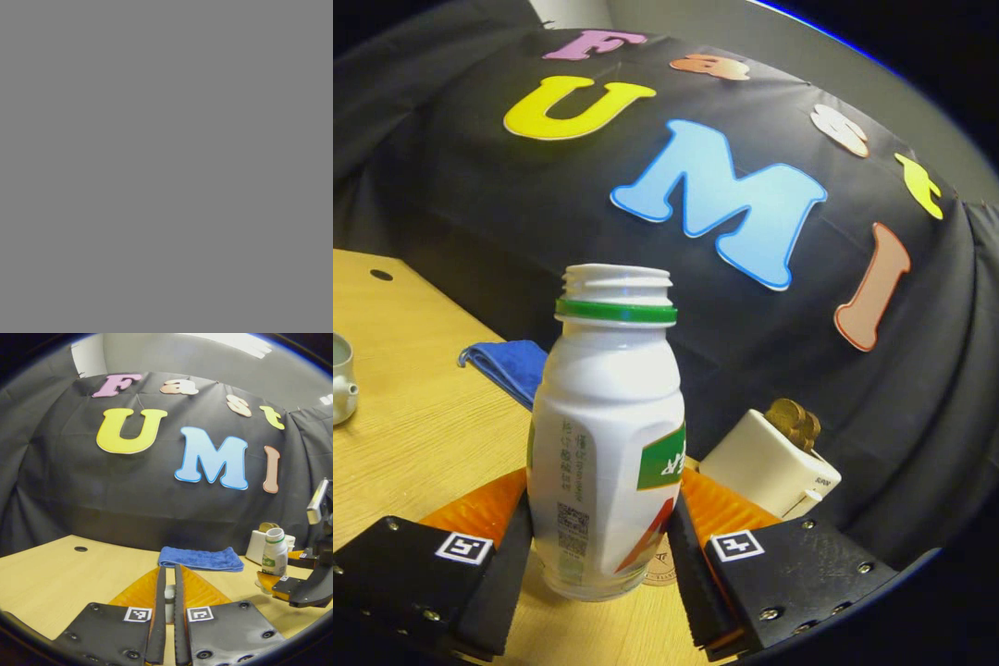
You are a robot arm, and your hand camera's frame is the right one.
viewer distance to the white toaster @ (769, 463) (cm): 31.6
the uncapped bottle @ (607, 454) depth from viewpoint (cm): 7.1
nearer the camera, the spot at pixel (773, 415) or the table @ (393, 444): table @ (393, 444)
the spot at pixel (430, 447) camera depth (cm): 18.5
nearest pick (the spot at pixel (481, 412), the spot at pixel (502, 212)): spot at pixel (481, 412)
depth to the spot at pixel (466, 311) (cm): 50.1
